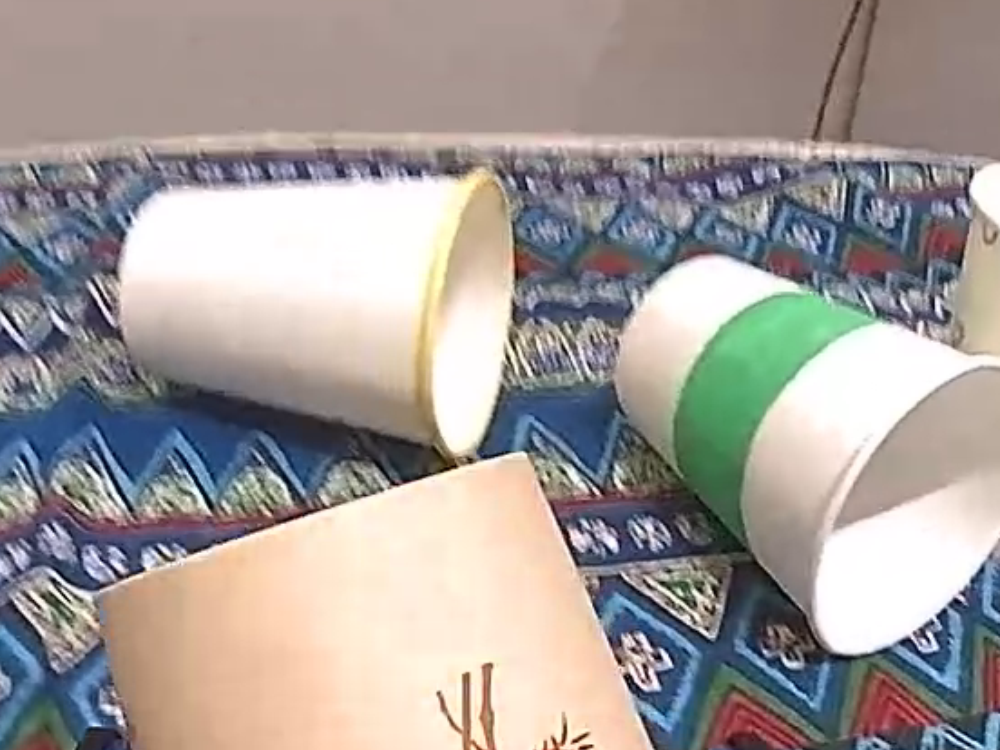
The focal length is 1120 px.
<question>Moving the white cup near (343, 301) away from the photo's centre by pulling: which side is the puller on, left or right?</question>
<answer>left</answer>
<question>If this photo were cut into a left photo and a right photo, which one, right or left, would the white cup mostly be missing from?</question>
<answer>right</answer>
